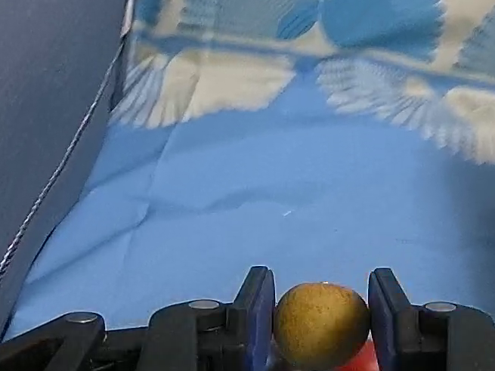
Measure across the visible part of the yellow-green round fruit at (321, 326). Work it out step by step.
Actual span ~ 2.3 cm
Edge pixels: (321, 282), (321, 370)
Span in pixels = 370 - 282 = 88 px
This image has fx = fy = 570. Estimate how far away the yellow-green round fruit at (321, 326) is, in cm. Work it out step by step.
Depth = focal length * actual span / span in pixels = 570 * 2.3 / 88 = 14.9 cm
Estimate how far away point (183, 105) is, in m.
0.519
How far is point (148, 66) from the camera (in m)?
0.568
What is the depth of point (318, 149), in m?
0.478
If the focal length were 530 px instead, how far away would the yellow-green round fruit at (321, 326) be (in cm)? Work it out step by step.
Depth = focal length * actual span / span in pixels = 530 * 2.3 / 88 = 13.9 cm
